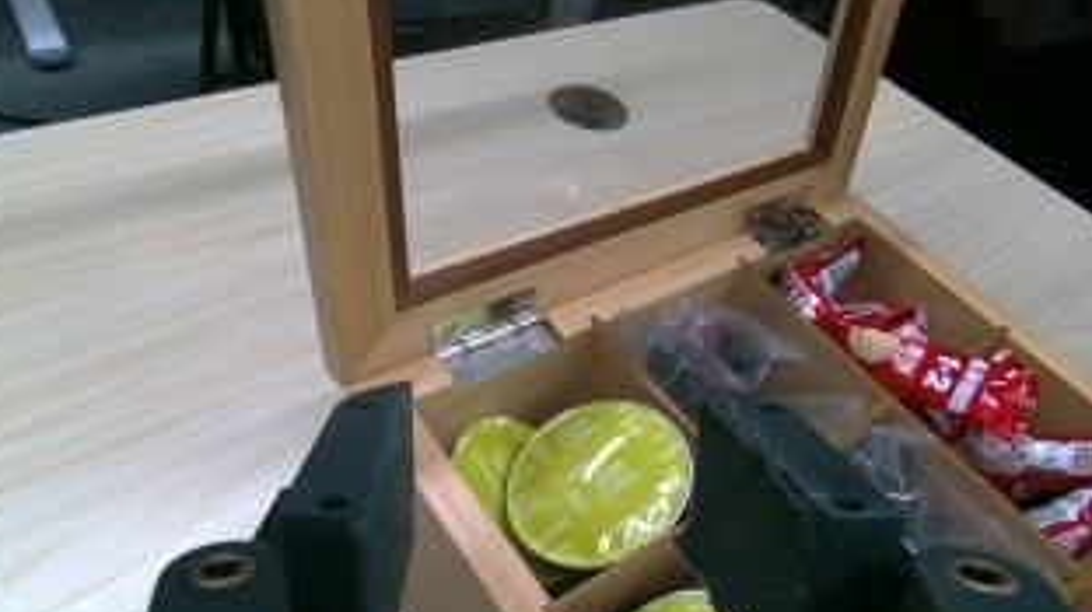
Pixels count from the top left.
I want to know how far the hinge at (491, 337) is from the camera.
22.7 cm

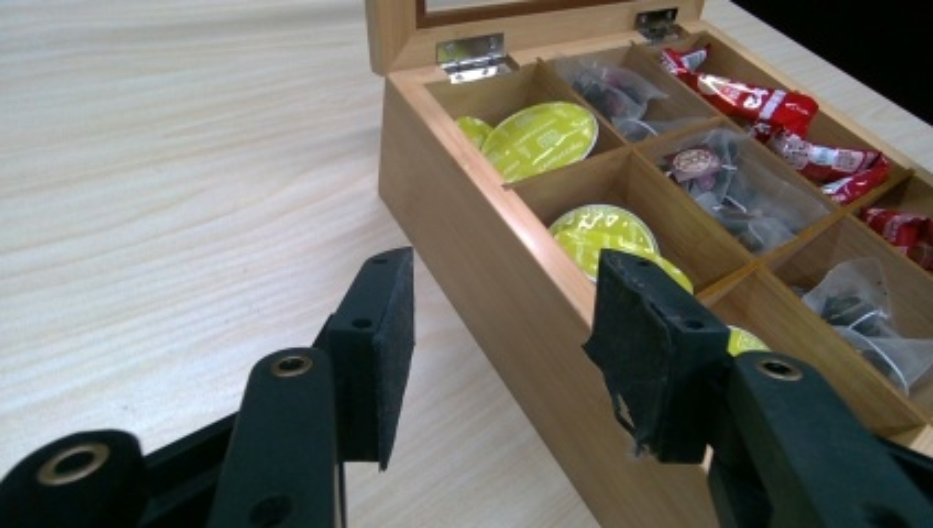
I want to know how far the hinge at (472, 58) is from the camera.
22.8 cm

